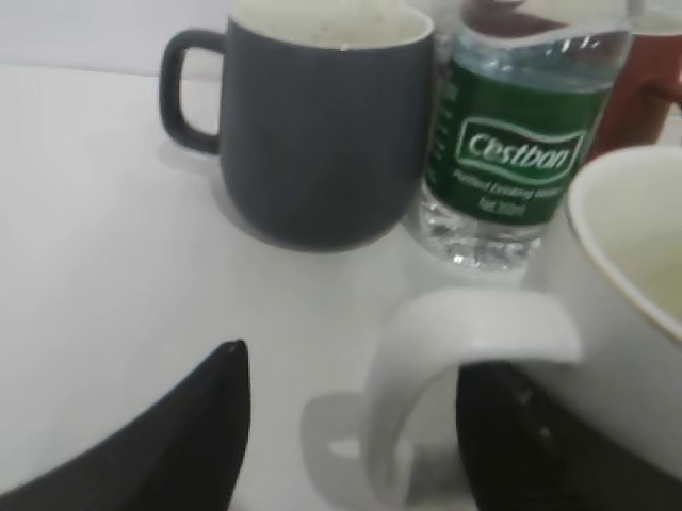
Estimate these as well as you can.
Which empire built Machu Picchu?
The Inca Empire
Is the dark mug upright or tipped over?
The dark mug is standing upright.
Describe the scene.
Several mugs and a clear plastic bottle with a green label stand on a white surface. A white mug is close to the camera on the right, with a dark mug and a reddish one further back. Two dark gripper fingers reach in from the bottom.
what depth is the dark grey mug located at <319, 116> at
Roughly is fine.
approx. 18 cm
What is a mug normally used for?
Drinking hot beverages
